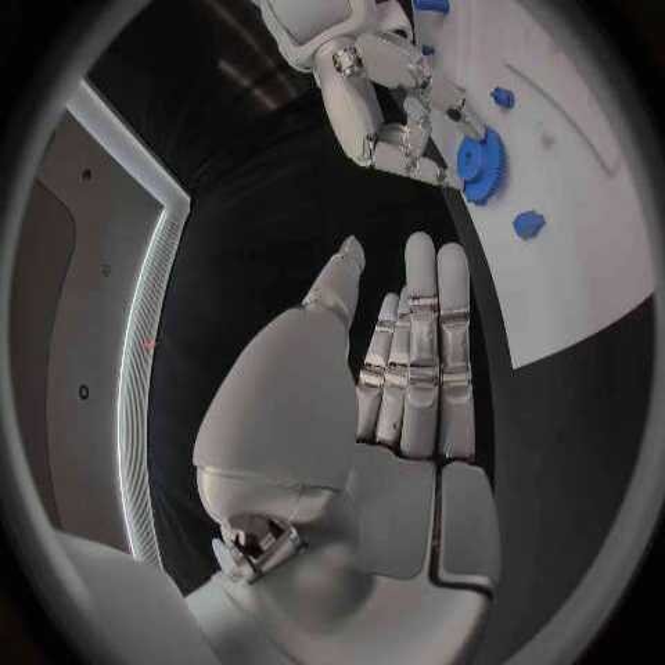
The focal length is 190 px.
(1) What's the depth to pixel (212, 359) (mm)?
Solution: around 740 mm
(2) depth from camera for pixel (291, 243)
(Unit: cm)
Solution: around 83.9 cm
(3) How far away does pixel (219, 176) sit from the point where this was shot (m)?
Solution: around 1.321 m
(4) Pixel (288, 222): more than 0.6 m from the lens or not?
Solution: yep
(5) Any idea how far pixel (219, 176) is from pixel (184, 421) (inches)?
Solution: around 64.9 in
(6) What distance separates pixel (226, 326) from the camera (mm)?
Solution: around 777 mm
